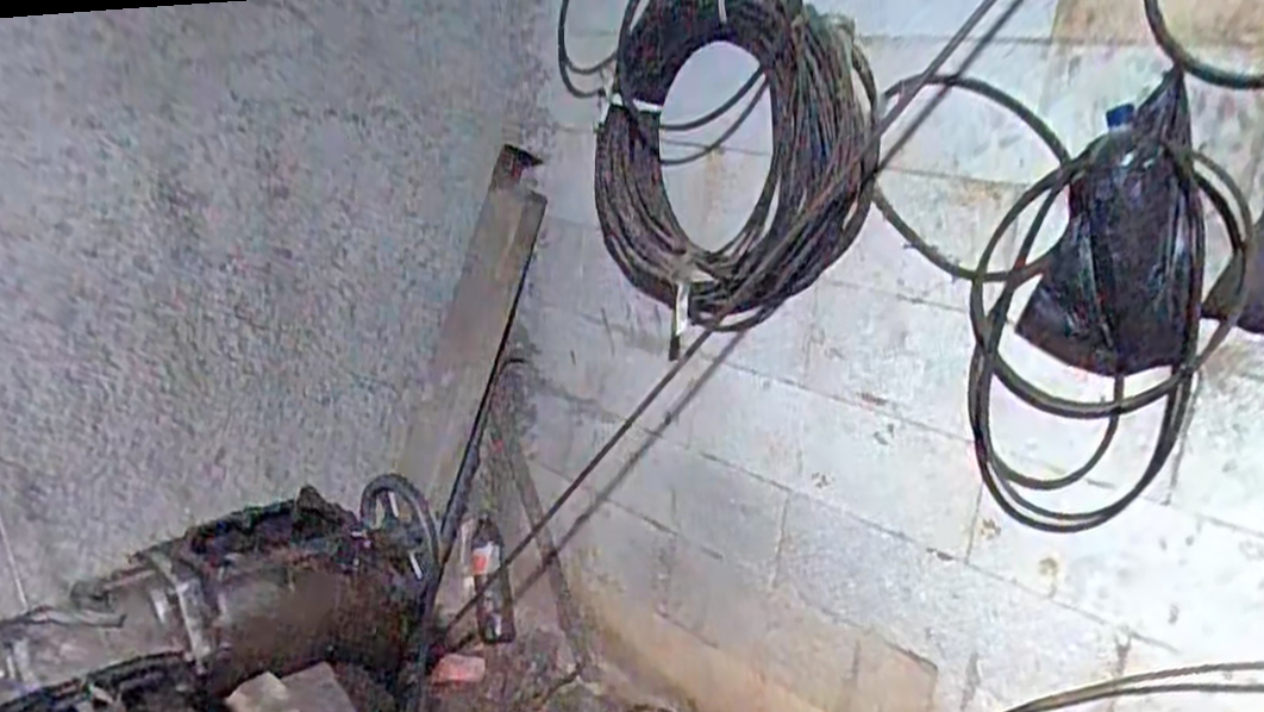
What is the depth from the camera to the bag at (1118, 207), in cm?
117.9
